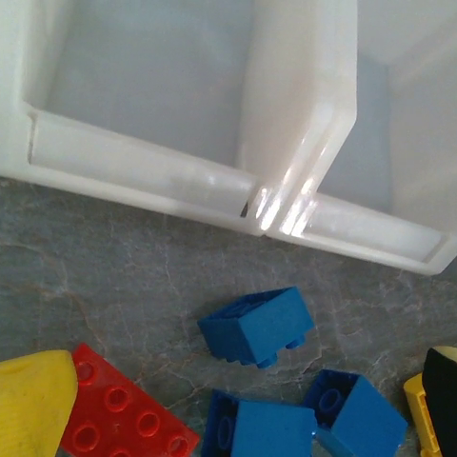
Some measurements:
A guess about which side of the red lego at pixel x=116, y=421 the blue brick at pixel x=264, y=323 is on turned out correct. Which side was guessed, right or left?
right

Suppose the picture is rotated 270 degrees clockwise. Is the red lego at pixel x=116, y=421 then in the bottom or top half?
bottom

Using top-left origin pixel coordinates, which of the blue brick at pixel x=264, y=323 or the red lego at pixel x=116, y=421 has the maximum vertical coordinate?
the red lego

